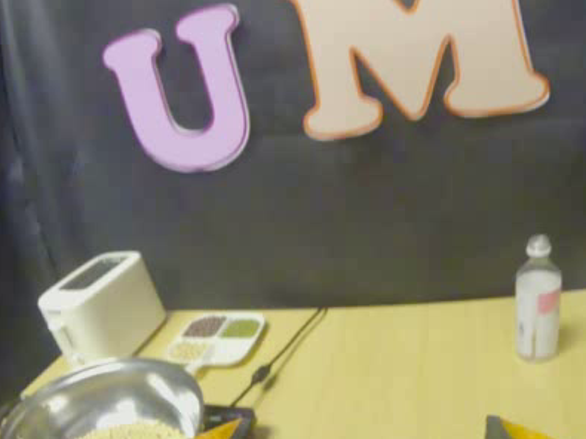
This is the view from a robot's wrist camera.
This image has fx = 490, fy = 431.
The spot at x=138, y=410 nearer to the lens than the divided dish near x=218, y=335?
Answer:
Yes
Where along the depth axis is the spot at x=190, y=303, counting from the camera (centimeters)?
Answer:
Approximately 93.2 centimeters
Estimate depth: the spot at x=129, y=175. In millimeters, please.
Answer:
Approximately 836 millimeters
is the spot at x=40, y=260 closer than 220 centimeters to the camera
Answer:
Yes
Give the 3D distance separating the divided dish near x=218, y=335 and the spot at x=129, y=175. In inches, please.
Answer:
Approximately 14.2 inches
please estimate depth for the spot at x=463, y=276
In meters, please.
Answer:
Approximately 0.753 meters
